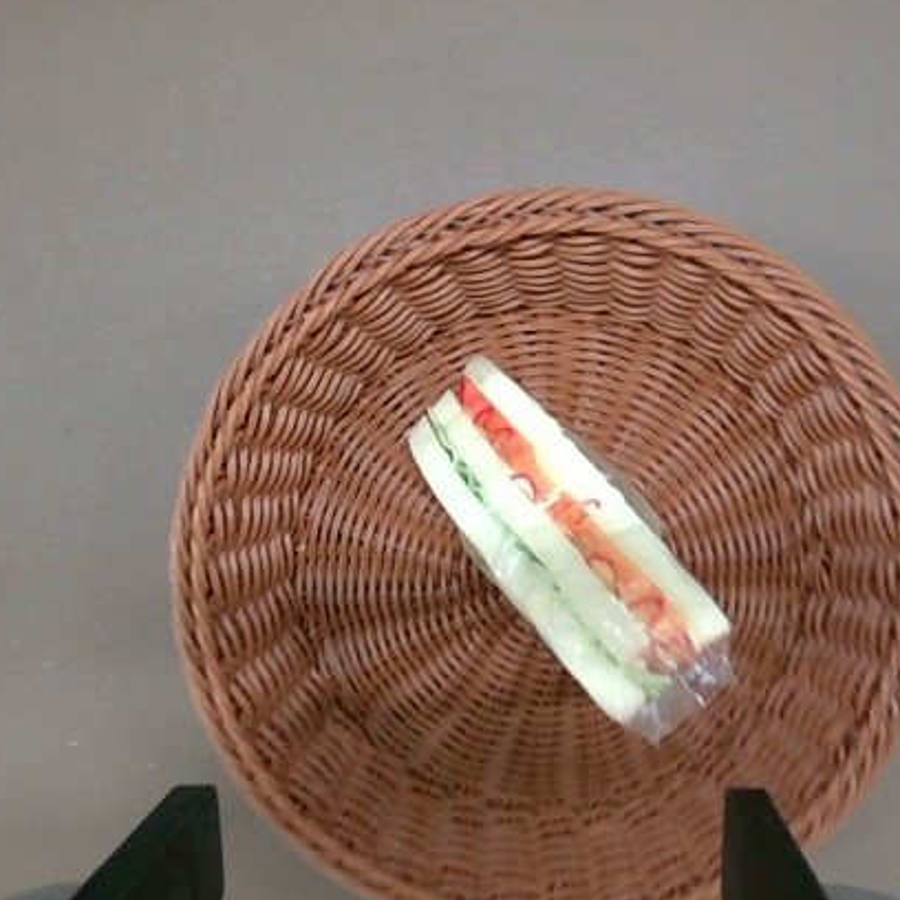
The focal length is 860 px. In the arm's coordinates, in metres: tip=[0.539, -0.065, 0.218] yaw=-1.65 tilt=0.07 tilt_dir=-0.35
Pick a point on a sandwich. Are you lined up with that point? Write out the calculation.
Sandwich: pixel (568, 548)
Going straight down, the gripper lands at: (502, 602)
Offset right in the picture ≈ 0.023 m
Offset up in the picture ≈ 0.034 m
Picture right, in the arm's axes = (cos(yaw), sin(yaw)) = (cos(-1.65), sin(-1.65)) = (-0.079, -0.997)
Picture up, in the arm's axes = (-sin(yaw), cos(yaw)) = (0.997, -0.079)
Move = offset right * picture right + offset up * picture up = 0.023 * (-0.079, -0.997) + 0.034 * (0.997, -0.079) = (0.032, -0.026) m
Goal = tip + move = (0.539, -0.065) + (0.032, -0.026) = (0.571, -0.091) m
Distance to move = sqrt(0.032^2 + (-0.026)^2) = 0.041 m
Lined up (within 0.02 m)? 0.041 >= 0.02, so no
